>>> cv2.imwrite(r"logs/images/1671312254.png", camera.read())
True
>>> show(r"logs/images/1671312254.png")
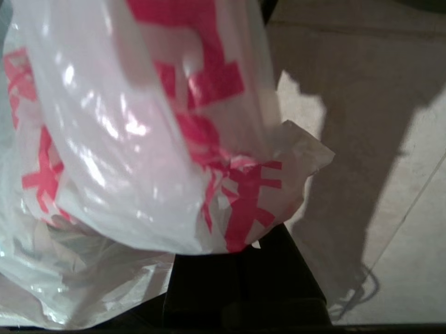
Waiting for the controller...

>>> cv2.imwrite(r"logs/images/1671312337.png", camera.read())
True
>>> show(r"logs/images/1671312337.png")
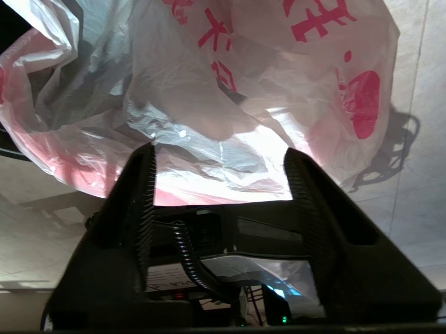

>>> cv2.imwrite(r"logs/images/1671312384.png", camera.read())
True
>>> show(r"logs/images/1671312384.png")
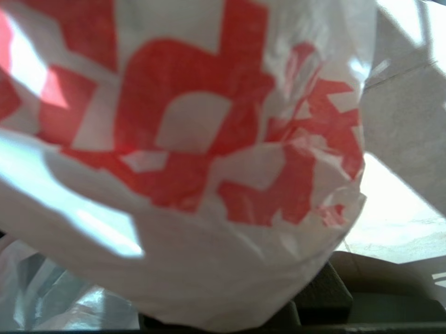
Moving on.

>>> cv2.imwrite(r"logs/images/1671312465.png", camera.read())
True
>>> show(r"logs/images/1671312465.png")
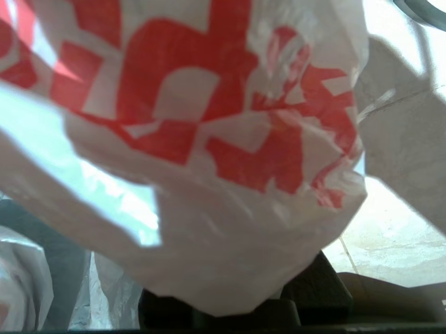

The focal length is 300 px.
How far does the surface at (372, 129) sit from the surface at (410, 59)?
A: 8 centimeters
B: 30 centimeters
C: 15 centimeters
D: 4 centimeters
A
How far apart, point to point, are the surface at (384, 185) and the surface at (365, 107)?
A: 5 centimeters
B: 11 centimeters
B
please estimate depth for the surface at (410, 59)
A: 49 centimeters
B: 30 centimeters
B
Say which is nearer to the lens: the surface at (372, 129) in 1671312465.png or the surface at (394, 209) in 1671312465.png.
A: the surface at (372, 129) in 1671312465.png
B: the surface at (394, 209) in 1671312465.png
A
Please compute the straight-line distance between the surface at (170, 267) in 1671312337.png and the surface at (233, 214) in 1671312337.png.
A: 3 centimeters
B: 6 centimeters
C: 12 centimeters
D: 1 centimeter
C
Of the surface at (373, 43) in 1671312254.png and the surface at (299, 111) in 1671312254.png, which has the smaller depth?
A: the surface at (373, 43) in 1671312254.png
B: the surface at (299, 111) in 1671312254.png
A
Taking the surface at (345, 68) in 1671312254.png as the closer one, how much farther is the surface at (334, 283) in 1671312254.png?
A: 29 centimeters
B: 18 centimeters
B
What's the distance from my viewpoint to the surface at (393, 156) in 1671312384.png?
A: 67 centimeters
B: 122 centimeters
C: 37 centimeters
C
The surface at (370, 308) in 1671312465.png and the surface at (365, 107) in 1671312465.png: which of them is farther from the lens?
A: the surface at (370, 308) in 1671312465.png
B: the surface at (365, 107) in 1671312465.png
A
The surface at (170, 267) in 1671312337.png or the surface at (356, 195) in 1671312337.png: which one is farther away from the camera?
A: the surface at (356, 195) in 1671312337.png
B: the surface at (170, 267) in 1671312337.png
A
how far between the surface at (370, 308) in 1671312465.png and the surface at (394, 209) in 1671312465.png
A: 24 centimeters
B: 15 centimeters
A
